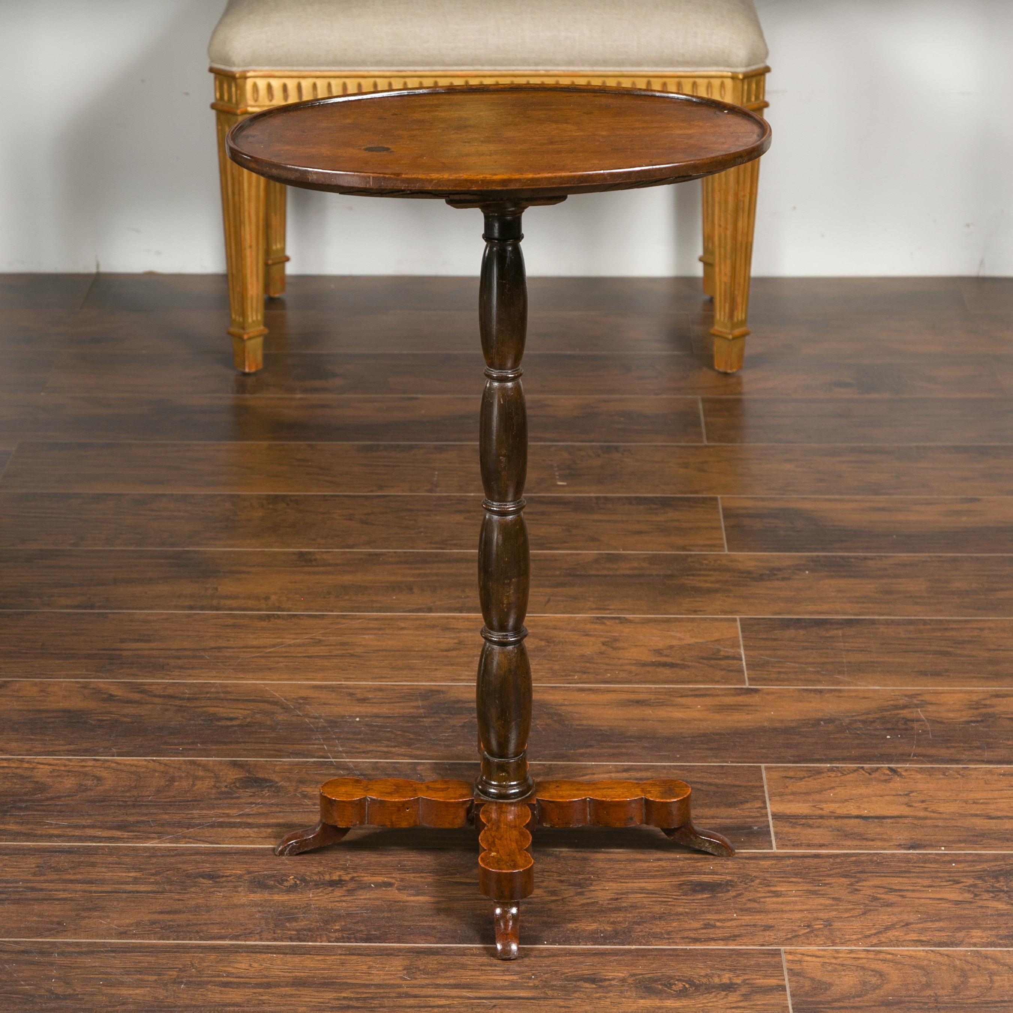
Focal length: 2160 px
length (the oval table top):
1.6 feet
camera-to-scrolled foot of table at 310,839 distance:
6.9 feet
depth reading for the oval table top:
6.2 feet
